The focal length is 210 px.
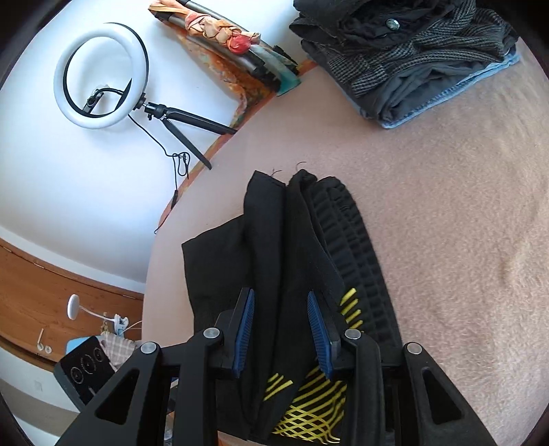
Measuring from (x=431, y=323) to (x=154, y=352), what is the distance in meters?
0.137

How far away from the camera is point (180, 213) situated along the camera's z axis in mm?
501

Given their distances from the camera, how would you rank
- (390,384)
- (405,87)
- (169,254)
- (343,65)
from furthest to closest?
(169,254)
(343,65)
(405,87)
(390,384)

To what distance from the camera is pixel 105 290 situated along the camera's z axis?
1.246m

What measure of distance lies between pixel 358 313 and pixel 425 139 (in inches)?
5.41

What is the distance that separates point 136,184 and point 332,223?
70.7cm

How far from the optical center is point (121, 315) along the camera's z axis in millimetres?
1226

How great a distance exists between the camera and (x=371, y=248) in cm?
12.8

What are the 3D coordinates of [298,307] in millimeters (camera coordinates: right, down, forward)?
(17, 60, 142)

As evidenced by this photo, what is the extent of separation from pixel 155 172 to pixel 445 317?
718 millimetres

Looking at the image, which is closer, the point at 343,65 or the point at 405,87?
the point at 405,87

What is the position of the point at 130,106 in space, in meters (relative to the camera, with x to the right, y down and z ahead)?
(-0.283, -0.237, 0.299)

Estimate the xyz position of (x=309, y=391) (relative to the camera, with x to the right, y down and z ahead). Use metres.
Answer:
(0.024, 0.112, 0.108)

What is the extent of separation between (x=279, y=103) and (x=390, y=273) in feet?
1.023

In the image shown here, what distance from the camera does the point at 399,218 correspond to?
124mm

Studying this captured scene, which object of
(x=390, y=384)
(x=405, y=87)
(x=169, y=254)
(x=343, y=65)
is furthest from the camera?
(x=169, y=254)

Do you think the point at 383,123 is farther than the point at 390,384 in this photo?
Yes

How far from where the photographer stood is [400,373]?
5.4cm

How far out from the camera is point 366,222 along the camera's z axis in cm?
14.2

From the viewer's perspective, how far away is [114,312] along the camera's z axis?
1.188 m

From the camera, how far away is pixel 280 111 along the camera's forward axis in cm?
30.2

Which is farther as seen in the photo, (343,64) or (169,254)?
(169,254)

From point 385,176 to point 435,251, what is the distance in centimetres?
6.9
